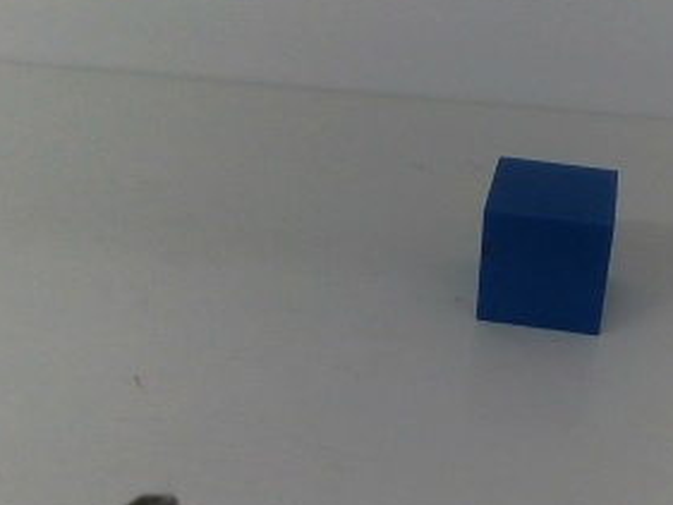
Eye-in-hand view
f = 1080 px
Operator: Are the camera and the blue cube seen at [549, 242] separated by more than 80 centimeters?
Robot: no
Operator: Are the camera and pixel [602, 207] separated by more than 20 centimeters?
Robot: yes
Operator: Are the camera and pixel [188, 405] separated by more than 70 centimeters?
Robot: no
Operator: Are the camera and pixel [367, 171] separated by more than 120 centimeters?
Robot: no
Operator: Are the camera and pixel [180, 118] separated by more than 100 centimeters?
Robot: no
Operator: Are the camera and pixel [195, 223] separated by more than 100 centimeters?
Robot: no
